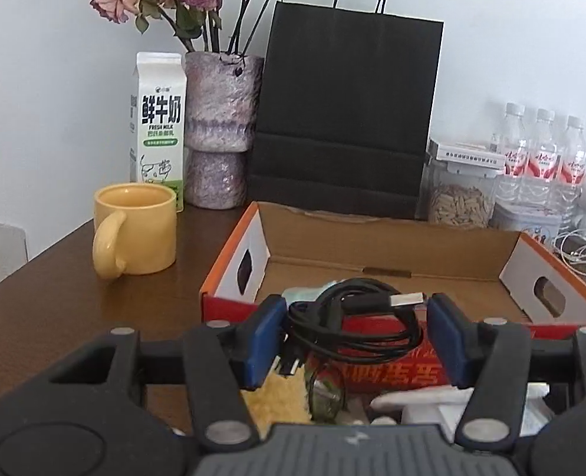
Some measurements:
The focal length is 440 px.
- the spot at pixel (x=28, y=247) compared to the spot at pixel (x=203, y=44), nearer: the spot at pixel (x=203, y=44)
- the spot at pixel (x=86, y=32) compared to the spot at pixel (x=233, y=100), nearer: the spot at pixel (x=233, y=100)
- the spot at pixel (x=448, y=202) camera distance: 629 millimetres
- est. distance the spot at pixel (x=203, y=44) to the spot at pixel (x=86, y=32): 320 millimetres
